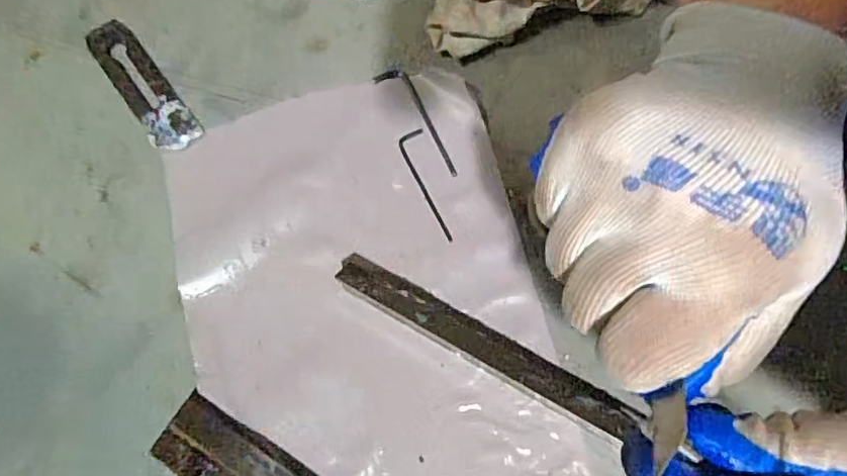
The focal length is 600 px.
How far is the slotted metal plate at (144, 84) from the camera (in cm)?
57.2
